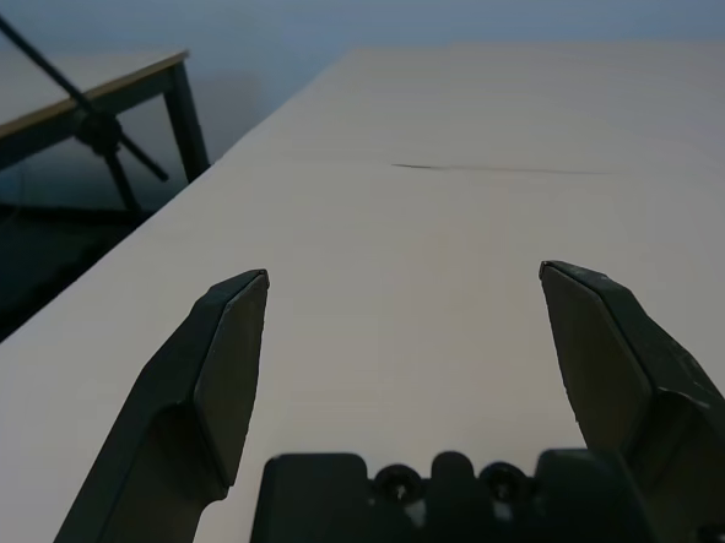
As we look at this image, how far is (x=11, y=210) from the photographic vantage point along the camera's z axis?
7.268 ft

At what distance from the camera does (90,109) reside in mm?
729

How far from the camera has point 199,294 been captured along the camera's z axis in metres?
0.314

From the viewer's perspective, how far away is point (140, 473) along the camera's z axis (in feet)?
0.230

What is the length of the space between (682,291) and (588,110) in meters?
0.362

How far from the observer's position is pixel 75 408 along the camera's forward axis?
240 mm

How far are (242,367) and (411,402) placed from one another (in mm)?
144

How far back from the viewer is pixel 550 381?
0.775 feet

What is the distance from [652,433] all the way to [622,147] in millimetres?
474

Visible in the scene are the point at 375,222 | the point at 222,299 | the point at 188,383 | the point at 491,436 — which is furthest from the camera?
the point at 375,222

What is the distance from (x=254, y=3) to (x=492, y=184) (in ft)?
3.719

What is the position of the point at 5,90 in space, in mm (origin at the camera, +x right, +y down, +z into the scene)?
(-724, -369, 985)

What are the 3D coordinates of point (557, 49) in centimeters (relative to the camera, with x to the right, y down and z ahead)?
(36.1, -41.1, 87.7)

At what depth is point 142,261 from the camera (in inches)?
13.99

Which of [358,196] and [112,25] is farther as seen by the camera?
[112,25]

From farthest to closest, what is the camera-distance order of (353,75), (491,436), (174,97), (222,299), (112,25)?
(112,25), (174,97), (353,75), (491,436), (222,299)

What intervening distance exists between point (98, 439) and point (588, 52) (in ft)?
3.053

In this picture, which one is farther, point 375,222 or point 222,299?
point 375,222

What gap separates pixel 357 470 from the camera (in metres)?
0.063

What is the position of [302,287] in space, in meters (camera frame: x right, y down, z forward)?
(-0.039, 0.010, 0.317)

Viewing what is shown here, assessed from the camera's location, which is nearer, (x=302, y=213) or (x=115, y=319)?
(x=115, y=319)

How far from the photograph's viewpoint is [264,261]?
34.6 centimetres

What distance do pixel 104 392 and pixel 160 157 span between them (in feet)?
5.602
